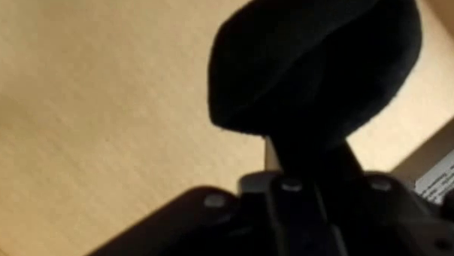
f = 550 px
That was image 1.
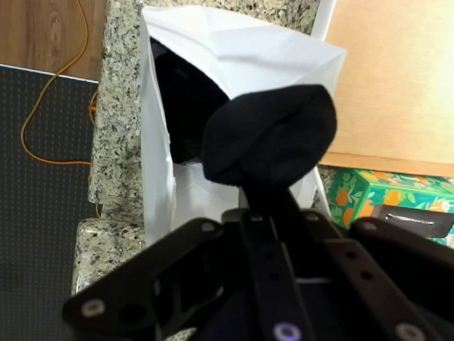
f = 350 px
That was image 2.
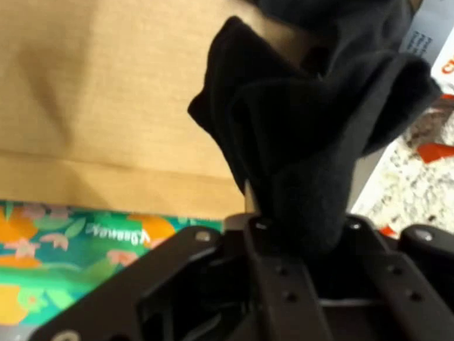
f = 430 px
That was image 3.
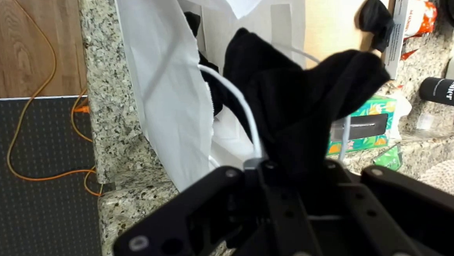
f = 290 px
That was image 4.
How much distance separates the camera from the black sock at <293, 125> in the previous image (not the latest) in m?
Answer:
0.13
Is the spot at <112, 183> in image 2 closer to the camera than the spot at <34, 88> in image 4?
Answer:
yes
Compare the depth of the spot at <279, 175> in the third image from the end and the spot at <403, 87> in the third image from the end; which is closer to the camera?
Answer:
spot at <279, 175> in the third image from the end
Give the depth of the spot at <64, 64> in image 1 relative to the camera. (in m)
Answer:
0.33
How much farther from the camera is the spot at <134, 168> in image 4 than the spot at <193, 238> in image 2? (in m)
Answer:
0.45
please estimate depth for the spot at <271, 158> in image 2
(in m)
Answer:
0.13
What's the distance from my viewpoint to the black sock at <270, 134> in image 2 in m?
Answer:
0.13
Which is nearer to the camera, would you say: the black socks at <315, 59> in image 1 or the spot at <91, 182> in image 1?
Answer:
black socks at <315, 59> in image 1
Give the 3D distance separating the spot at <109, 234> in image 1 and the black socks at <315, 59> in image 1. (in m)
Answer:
0.27
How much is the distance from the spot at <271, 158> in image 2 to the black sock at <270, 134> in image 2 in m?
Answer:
0.01
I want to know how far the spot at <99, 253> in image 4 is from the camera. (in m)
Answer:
1.47
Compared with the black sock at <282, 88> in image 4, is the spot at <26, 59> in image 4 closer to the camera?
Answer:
no
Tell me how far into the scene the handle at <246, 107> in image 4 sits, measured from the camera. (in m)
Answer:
0.14
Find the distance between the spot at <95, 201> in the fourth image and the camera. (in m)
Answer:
1.38
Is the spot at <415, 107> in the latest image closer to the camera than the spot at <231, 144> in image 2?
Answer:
no
